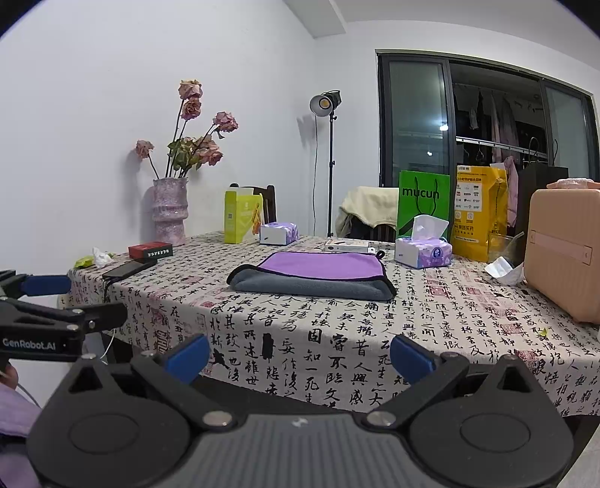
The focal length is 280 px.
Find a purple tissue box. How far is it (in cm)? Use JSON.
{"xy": [276, 232], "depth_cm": 92.7}
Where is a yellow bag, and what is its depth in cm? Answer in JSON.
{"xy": [482, 189], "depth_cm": 73.0}
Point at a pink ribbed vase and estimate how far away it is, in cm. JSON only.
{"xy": [169, 207], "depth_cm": 86.0}
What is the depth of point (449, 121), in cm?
194.9
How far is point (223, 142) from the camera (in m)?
1.251
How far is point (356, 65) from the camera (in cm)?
201.9
